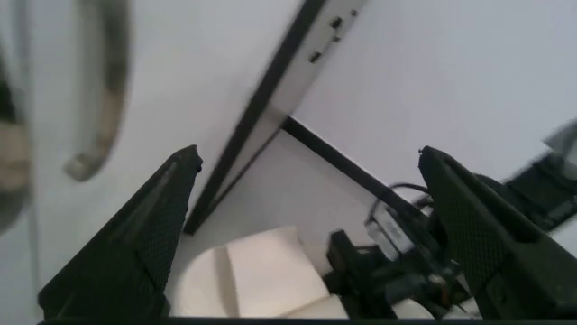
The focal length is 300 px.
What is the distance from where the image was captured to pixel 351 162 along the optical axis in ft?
3.449

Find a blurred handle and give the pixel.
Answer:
(99, 90)
